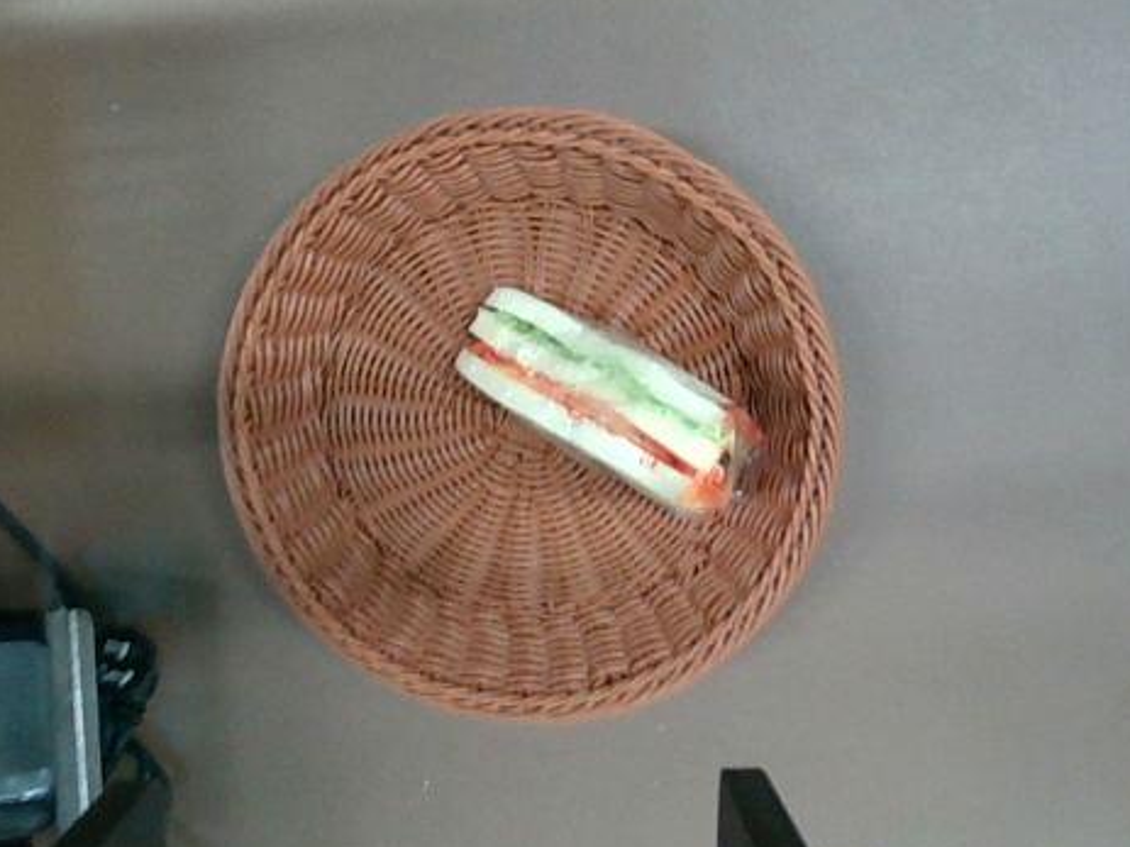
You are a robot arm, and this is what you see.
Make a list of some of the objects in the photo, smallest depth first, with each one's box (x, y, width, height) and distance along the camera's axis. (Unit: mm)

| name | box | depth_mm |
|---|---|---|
| wrapped sandwich | [456, 288, 308, 225] | 399 |
| brown wicker basket | [220, 107, 622, 611] | 505 |

